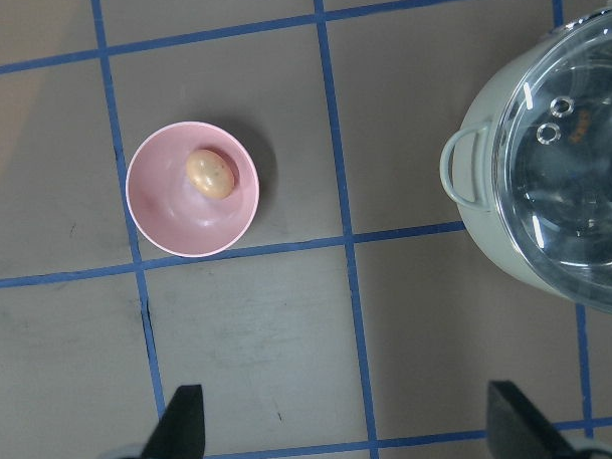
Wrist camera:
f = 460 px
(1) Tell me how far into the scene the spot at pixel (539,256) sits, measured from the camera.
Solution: 37.6 centimetres
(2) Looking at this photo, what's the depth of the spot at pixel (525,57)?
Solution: 36.6 centimetres
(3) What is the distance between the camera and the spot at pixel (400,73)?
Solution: 48.9 centimetres
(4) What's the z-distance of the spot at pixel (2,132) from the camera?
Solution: 52.3 centimetres
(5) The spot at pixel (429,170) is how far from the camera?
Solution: 49.6 centimetres
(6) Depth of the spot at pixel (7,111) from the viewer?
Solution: 52.1 centimetres
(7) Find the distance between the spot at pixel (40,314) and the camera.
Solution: 54.1 centimetres
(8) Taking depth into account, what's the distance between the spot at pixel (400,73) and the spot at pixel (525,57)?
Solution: 14.6 centimetres
